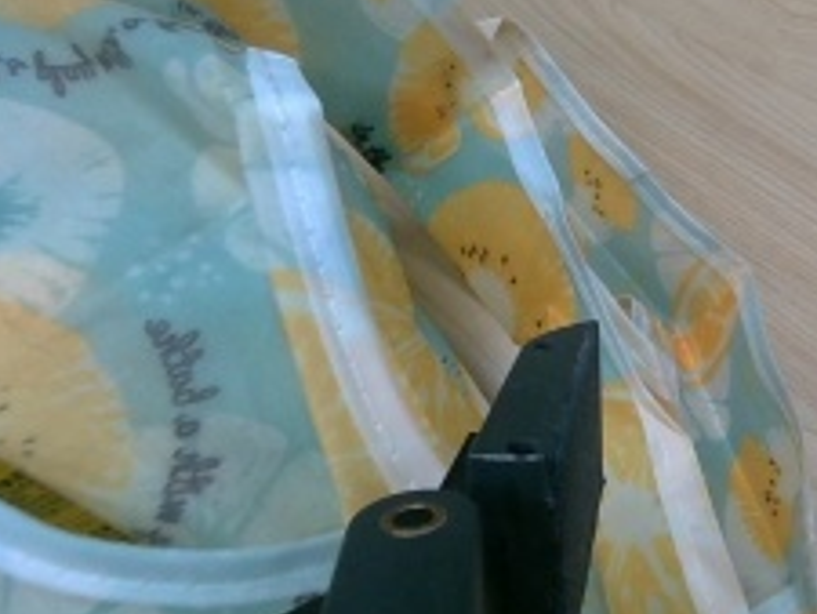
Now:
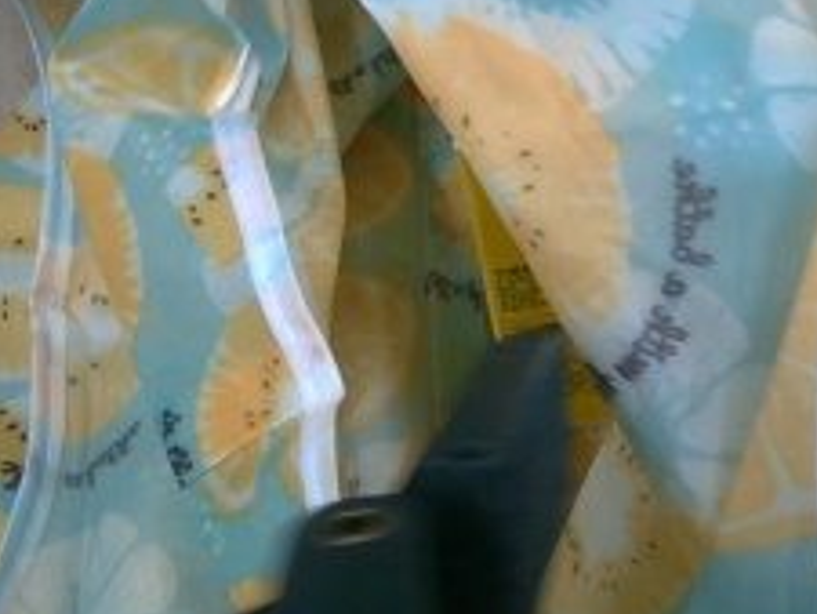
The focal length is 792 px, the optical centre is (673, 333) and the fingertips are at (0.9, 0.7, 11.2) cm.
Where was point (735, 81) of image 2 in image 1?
[188, 230]
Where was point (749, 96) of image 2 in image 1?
[206, 237]
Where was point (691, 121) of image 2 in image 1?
[153, 284]
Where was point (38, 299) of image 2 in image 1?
out of view
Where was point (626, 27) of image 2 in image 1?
[59, 227]
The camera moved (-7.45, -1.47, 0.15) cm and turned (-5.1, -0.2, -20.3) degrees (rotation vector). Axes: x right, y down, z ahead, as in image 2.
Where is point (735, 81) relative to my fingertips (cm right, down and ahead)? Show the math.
Same point in image 1: (188, 230)
Lens distortion: small
Without the rotation = (188, 230) rotated by (5.1, 0.2, 20.3) degrees = (259, -8)
Disparity in x = 259 - 735 = -476 px
Pixels from centre = 259 - 673 = -414 px
Depth = (focal length × move right - pixels from centre × move ahead) / disparity = (792 × (-7.45) - (-414) × 0.15) / (-476) = (-5900.4 - (-62.1)) / (-476) = -5838.3 / (-476) = 12.3 cm
Right of the camera = (x - centre x) × depth / focal length = (735 - 673) × 12.3 / 792 = 1.0 cm
Down from the camera = (y - centre y) × depth / focal length = (81 - 333) × 12.3 / 792 = -3.9 cm
Offset = (right, down, depth) - fingertips = (1.0, -3.9, 12.3) - (0.9, 0.7, 11.2) = (0.1, -4.6, 1.1) cm
Between the fingers? no
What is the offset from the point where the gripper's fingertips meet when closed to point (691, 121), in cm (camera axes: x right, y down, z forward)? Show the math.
Same point in image 1: (153, 284)
Lens distortion: small
Without the rotation = (153, 284) rotated by (5.1, 0.2, 20.3) degrees = (209, 33)
Disparity in x = 209 - 691 = -482 px
Pixels from centre = 209 - 673 = -464 px
Depth = (focal length × move right - pixels from centre × move ahead) / disparity = (792 × (-7.45) - (-464) × 0.15) / (-482) = (-5900.4 - (-69.6)) / (-482) = -5830.8 / (-482) = 12.1 cm
Right of the camera = (x - centre x) × depth / focal length = (691 - 673) × 12.1 / 792 = 0.3 cm
Down from the camera = (y - centre y) × depth / focal length = (121 - 333) × 12.1 / 792 = -3.2 cm
Offset = (right, down, depth) - fingertips = (0.3, -3.2, 12.1) - (0.9, 0.7, 11.2) = (-0.6, -3.9, 0.9) cm
Between the fingers? no
